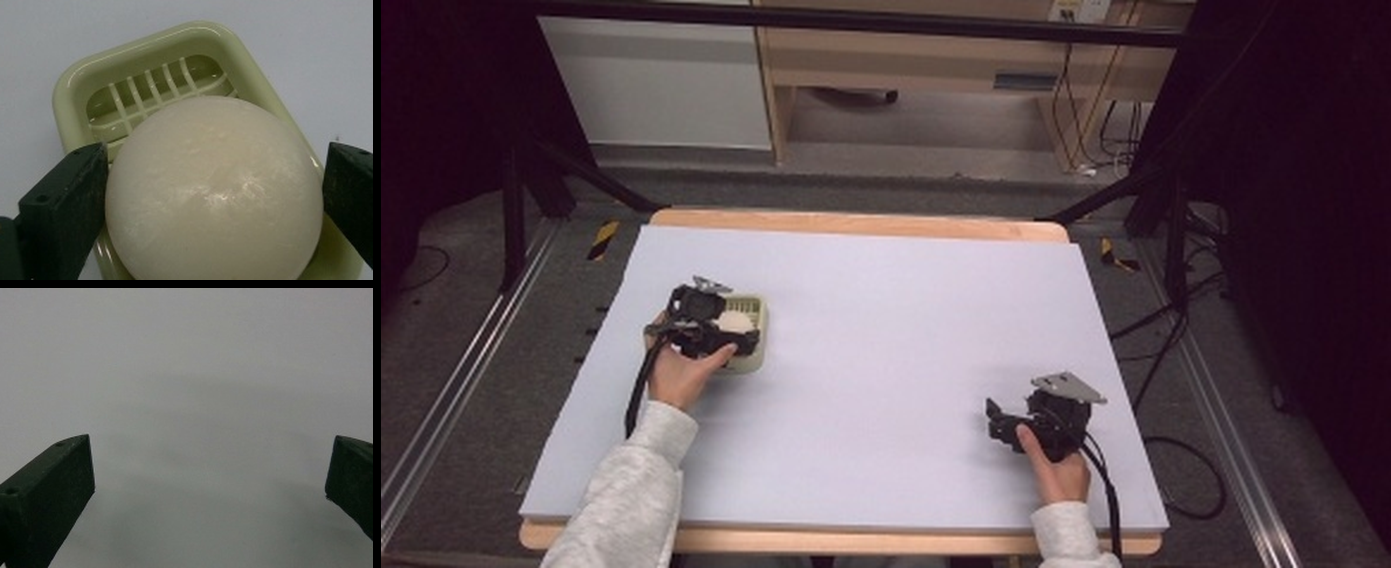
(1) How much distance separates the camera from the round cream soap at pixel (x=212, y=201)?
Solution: The camera is 7.5 cm from the round cream soap at pixel (x=212, y=201).
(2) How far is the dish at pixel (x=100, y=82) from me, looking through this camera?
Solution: Estimated at 13.2 cm.
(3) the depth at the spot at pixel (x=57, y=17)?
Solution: Close to 17.9 cm.
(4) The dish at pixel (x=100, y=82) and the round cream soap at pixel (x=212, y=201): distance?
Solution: They're about 8.3 cm apart.
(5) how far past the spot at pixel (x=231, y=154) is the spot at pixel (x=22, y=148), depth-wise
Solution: 6.6 cm.
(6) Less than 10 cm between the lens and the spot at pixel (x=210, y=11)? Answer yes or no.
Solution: no
